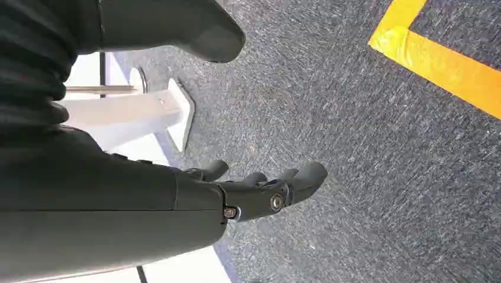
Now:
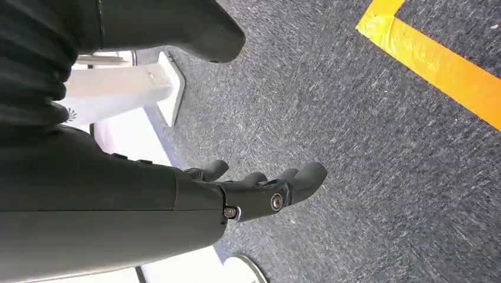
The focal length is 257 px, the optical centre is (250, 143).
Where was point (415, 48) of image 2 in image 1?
[433, 60]
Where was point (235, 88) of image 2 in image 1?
[245, 110]
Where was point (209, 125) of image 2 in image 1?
[220, 149]
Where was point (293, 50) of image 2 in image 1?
[304, 69]
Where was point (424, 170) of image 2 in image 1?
[456, 187]
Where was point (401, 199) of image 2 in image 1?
[432, 220]
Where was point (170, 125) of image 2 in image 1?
[181, 150]
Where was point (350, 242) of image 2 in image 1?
[377, 268]
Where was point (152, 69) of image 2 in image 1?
[162, 96]
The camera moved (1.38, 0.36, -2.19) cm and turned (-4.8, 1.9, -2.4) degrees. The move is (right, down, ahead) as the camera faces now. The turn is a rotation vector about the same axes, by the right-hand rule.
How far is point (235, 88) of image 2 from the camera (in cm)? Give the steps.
In image 1: (245, 110)
Lens distortion: small
Corrected for the turn = (245, 110) rotated by (4.8, -1.9, 2.4) degrees = (238, 87)
Shift in x = 238 - 235 = 3 px, too small to triangulate
Depth ≈ 94.6 cm
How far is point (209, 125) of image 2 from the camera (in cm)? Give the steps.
In image 1: (220, 149)
Lens distortion: small
Corrected for the turn = (220, 149) rotated by (4.8, -1.9, 2.4) degrees = (211, 126)
Shift in x = 211 - 209 = 2 px, too small to triangulate
Depth ≈ 113.6 cm
